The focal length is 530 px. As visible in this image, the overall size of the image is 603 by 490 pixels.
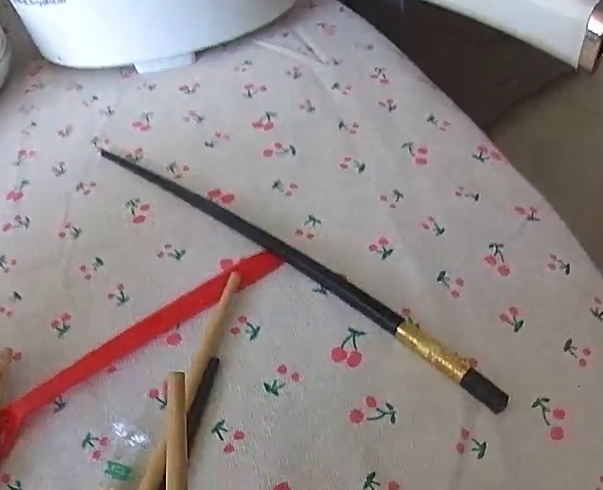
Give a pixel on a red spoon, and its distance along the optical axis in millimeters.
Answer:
(108,345), 209 millimeters

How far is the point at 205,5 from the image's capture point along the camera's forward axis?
1.046 ft

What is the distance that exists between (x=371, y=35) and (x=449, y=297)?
229mm

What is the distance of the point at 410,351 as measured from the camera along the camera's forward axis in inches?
8.03

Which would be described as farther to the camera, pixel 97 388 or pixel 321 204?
pixel 321 204

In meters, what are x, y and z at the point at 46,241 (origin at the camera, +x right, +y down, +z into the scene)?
(-0.131, -0.007, 0.254)

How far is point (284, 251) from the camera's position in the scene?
23.1 centimetres

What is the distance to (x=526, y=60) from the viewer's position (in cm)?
73.1

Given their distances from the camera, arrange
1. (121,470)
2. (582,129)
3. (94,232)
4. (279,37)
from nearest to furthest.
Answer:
(121,470) → (94,232) → (279,37) → (582,129)

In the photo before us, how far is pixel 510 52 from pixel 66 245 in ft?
2.195

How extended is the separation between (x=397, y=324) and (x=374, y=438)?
0.047 meters

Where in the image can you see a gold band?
[432,351]

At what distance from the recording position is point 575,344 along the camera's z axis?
202 millimetres

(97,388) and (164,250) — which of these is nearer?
(97,388)

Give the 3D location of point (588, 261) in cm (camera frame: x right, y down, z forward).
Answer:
(14.2, -0.3, 23.4)

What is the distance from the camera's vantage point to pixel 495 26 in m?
0.237

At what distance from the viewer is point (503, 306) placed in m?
0.217

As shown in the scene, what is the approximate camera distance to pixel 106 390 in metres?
0.197

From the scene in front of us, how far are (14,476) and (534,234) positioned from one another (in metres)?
0.260
